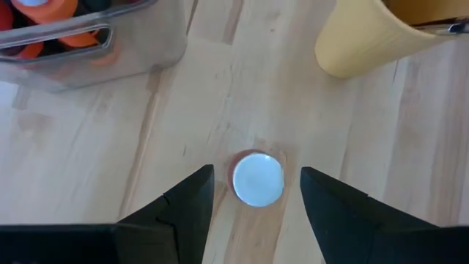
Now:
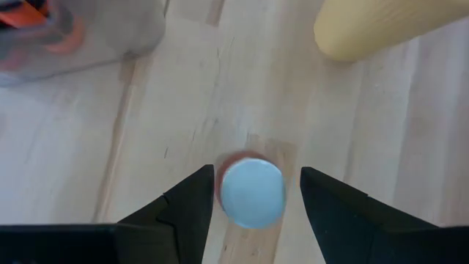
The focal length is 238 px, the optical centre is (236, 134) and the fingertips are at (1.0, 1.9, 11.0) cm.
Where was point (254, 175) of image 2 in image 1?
[259, 167]
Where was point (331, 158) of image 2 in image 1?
[328, 159]
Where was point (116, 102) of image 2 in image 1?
[143, 107]
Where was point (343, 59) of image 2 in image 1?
[340, 76]
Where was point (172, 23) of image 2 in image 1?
[193, 41]
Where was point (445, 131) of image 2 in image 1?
[432, 140]
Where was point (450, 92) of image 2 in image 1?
[437, 106]
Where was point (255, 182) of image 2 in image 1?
[260, 172]
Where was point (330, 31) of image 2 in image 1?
[329, 52]
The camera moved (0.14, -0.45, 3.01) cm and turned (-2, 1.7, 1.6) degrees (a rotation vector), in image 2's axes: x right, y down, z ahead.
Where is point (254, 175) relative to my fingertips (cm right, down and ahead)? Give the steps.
Same point in image 1: (259, 167)
Lens distortion: small
Corrected for the turn = (259, 167) rotated by (2, -1.7, -1.6) degrees = (253, 158)
Disparity in y = 158 − 175 = -17 px
Pixels from centre = 158 − 134 = 24 px
Depth = (focal length × move down − pixels from centre × move ahead) ÷ disparity = (238 × (-0.45) − 24 × 3.01) ÷ (-17) = (-107.1 − 72.24) ÷ (-17) = -179.34 ÷ (-17) = 10.5 cm
Right of the camera = (x − centre x) × depth ÷ focal length = (254 − 236) × 10.5 ÷ 238 = 0.8 cm
Down from the camera = (y − centre y) × depth ÷ focal length = (175 − 134) × 10.5 ÷ 238 = 1.8 cm
Offset = (right, down, depth) − fingertips = (0.8, 1.8, 10.5) − (1.0, 1.9, 11.0) = (-0.2, -0.1, -0.5) cm
Would closing now pinch that exact spot? yes
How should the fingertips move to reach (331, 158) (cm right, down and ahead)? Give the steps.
Same point in image 1: (328, 159)
Lens distortion: small
Corrected for the turn = (328, 159) rotated by (2, -1.7, -1.6) degrees = (320, 148)
Disparity in x = 320 − 331 = -11 px
Pixels from centre = 320 − 236 = 84 px
Depth = (focal length × move right − pixels from centre × move ahead) ÷ disparity = (238 × 0.14 − 84 × 3.01) ÷ (-11) = (33.32 − 252.84) ÷ (-11) = -219.52 ÷ (-11) = 20.0 cm
Right of the camera = (x − centre x) × depth ÷ focal length = (331 − 236) × 20.0 ÷ 238 = 8.0 cm
Down from the camera = (y − centre y) × depth ÷ focal length = (158 − 134) × 20.0 ÷ 238 = 2.0 cm
Offset = (right, down, depth) − fingertips = (8.0, 2.0, 20.0) − (1.0, 1.9, 11.0) = (7.0, 0.1, 9.0) cm
Would closing now pinch that exact spot? no
